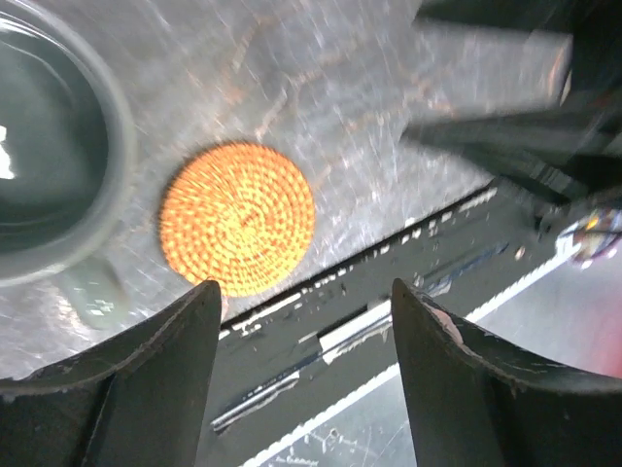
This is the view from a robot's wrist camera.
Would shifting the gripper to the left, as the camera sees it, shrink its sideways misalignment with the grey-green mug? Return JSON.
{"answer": "yes"}
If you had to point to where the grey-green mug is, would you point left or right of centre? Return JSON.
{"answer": "left"}
